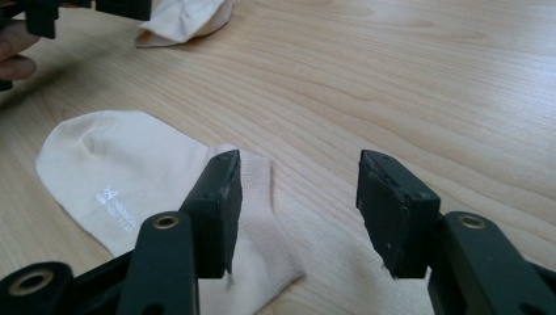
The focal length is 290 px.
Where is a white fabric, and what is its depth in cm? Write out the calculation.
Pixel: (184, 19)
Edges: (142, 23), (224, 23)
Span in pixels = 224 - 142 = 82 px
True span ≈ 7.5 cm
Distance = focal length * true span / span in pixels = 290 * 7.5 / 82 = 26.5 cm
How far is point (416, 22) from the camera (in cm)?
22.2
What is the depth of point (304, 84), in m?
0.203
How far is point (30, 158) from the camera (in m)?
0.209
